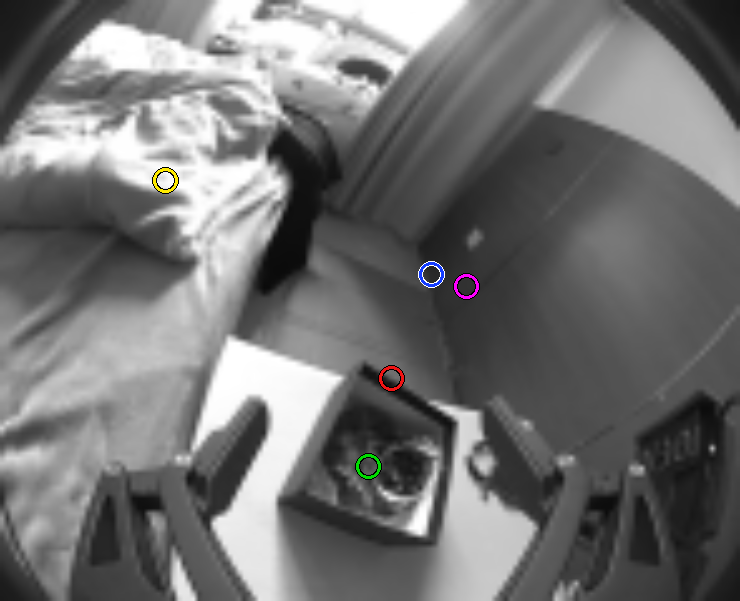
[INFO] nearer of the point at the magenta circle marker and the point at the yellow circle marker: the point at the yellow circle marker
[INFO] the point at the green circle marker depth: 20 cm
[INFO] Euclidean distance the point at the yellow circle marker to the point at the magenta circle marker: 118 cm
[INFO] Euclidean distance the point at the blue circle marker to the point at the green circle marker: 139 cm
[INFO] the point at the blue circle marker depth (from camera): 151 cm
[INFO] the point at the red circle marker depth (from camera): 97 cm
